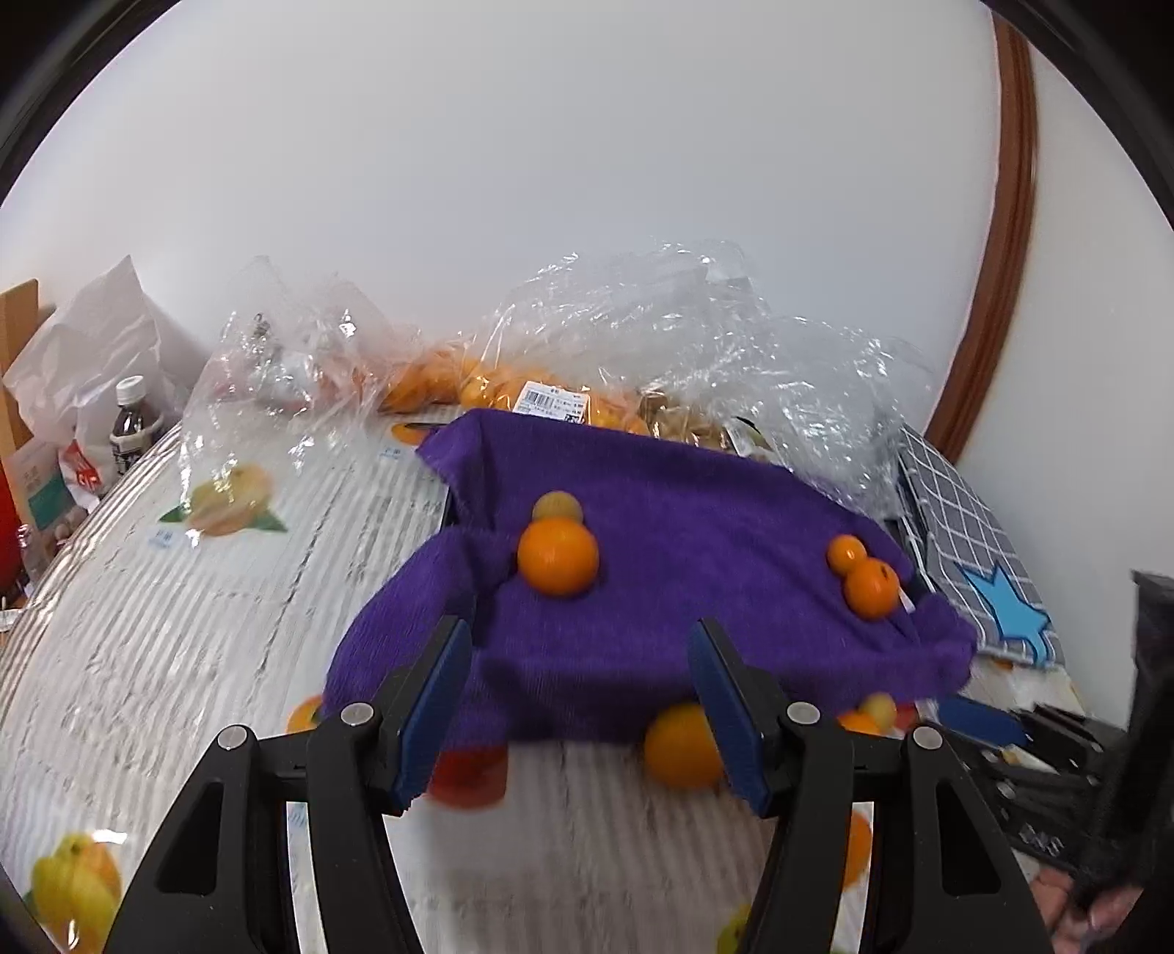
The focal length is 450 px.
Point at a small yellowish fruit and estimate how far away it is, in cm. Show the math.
Location: (558, 507)
Endpoints: (533, 505), (580, 507)
Apparent span = sqrt((580 - 533)**2 + (507 - 505)**2) = 47 px
Actual span ~ 2.6 cm
Depth = focal length * actual span / apparent span = 450 * 2.6 / 47 = 24.9 cm
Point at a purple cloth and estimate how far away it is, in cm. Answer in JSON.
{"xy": [698, 529], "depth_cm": 30.3}
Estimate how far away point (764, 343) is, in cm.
38.3
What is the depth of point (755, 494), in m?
0.349
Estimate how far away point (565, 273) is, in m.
0.368
